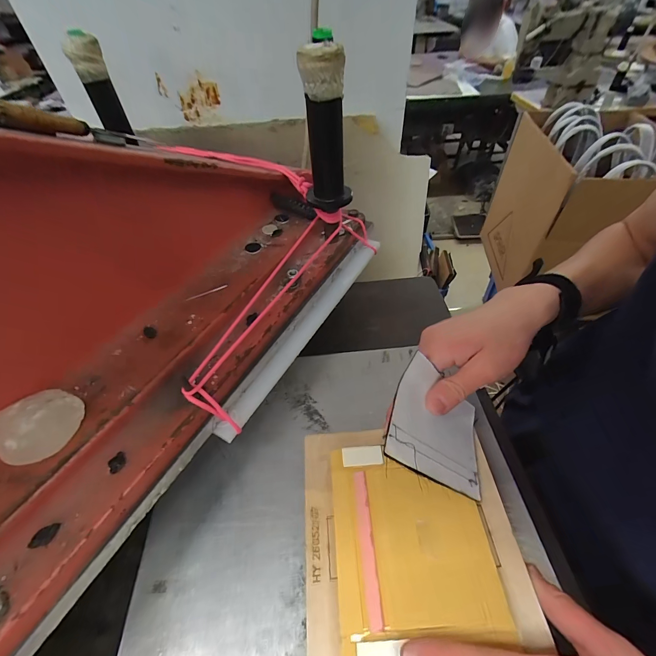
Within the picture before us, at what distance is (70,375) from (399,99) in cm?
61.5

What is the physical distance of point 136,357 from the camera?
0.271m

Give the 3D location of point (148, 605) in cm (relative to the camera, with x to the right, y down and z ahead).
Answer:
(-13.5, 20.9, 24.7)

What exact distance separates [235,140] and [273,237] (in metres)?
0.319

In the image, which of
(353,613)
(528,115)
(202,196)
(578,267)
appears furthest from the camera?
(528,115)

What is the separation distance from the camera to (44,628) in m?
0.185

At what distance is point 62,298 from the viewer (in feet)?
0.758

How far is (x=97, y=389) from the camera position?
0.799ft

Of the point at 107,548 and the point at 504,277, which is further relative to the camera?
the point at 504,277

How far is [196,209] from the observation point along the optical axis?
297 millimetres

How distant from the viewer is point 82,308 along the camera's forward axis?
243 millimetres

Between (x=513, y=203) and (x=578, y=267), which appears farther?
(x=513, y=203)

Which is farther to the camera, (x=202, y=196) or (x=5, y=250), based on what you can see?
(x=202, y=196)

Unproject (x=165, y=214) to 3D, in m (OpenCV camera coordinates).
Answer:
(-0.133, -0.093, 0.269)

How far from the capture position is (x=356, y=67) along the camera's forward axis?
14.95 inches

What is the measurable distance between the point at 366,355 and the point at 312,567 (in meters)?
0.217

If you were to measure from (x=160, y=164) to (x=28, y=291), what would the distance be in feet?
0.404

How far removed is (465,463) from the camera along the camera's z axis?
27.5 centimetres

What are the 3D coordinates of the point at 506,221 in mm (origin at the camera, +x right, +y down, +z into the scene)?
(783, -465, 1437)

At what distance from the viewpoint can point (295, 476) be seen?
0.303 m

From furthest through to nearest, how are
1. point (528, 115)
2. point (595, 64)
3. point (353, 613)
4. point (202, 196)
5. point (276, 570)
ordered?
point (595, 64)
point (528, 115)
point (202, 196)
point (276, 570)
point (353, 613)

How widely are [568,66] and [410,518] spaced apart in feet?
8.651

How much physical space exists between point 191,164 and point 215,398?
7.40 inches
